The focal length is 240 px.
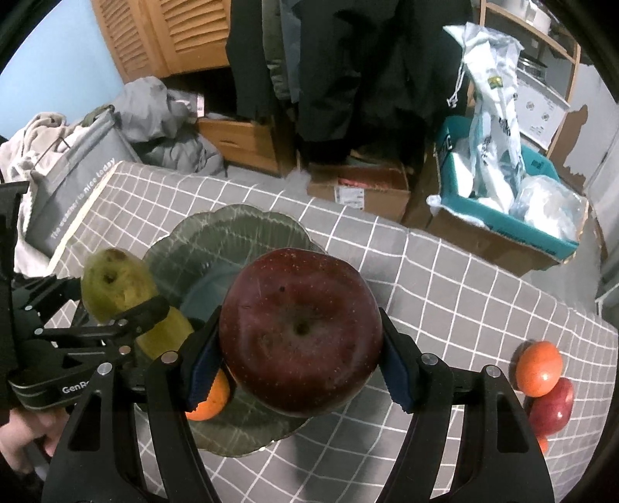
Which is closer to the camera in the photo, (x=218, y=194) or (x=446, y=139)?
(x=218, y=194)

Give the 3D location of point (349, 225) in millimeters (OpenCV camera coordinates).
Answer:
(55, -28, 259)

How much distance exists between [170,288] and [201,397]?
0.734ft

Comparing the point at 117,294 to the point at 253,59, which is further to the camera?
the point at 253,59

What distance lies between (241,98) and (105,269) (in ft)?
1.635

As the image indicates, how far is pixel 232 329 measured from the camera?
0.082 m

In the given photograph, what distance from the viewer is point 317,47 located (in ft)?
0.898

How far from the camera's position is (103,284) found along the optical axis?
0.387ft

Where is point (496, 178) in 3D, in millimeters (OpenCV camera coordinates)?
(360, -131, 310)

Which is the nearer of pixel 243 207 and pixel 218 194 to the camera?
pixel 243 207

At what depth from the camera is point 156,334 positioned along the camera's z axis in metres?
0.171

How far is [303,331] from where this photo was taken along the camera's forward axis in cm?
8.0

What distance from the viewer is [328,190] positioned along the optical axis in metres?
0.594

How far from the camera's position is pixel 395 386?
71mm

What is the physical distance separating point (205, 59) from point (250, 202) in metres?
0.554

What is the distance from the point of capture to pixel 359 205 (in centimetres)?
59.7

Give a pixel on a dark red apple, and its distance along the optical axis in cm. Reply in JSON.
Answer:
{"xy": [301, 333], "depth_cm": 8.0}

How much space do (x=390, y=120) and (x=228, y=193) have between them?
37.2 cm
